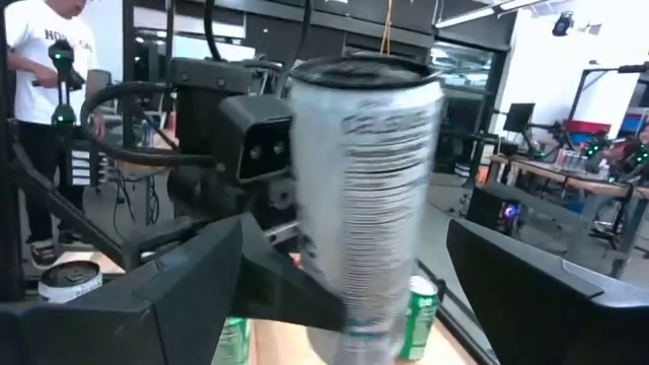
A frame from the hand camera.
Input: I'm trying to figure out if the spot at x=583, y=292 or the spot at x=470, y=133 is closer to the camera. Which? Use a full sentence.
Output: When the spot at x=583, y=292 and the spot at x=470, y=133 are compared by distance to the camera, the closer is the spot at x=583, y=292.
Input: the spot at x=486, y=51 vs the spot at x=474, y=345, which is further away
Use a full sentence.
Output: Comparing how far the spot at x=486, y=51 and the spot at x=474, y=345 are from the camera, the farther is the spot at x=486, y=51.
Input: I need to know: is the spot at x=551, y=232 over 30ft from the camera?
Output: No.
